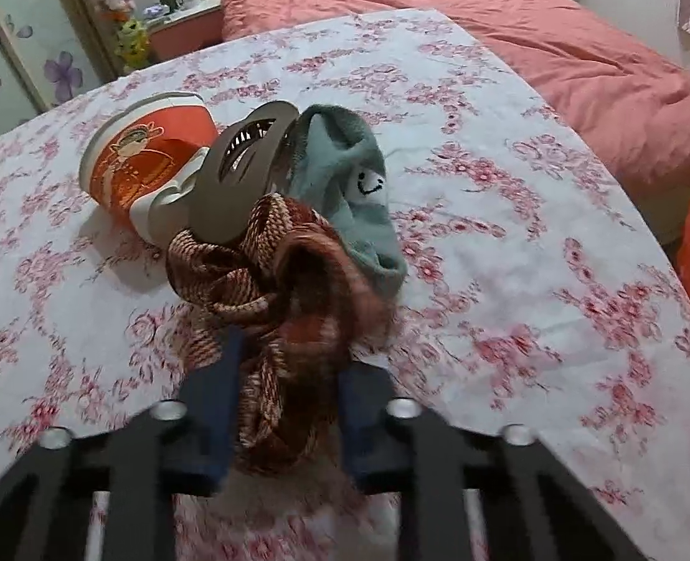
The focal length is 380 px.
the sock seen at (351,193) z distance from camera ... 6.7 inches
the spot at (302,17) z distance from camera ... 41.7 inches
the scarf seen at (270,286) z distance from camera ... 4.7 inches
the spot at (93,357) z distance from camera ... 5.7 inches
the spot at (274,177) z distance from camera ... 5.9 inches
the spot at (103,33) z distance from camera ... 61.5 inches
